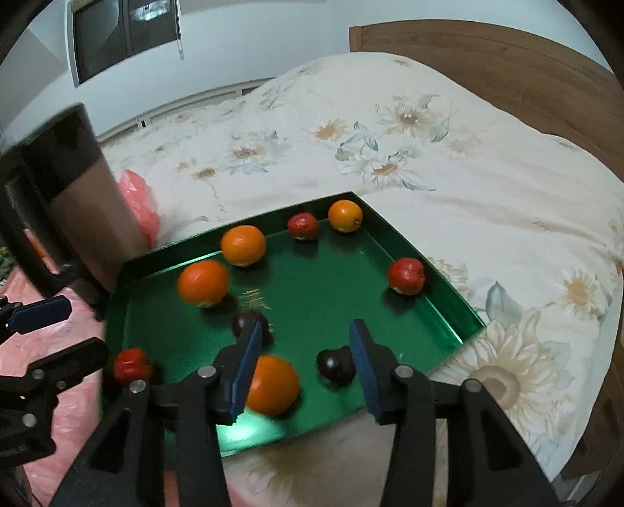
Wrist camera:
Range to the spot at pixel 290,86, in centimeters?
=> 70.4 cm
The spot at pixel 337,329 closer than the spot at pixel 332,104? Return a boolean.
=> true
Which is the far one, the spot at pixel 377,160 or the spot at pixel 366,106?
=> the spot at pixel 366,106
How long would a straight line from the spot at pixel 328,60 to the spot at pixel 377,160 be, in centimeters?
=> 66.2 cm
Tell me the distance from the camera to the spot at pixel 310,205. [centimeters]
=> 28.1 cm
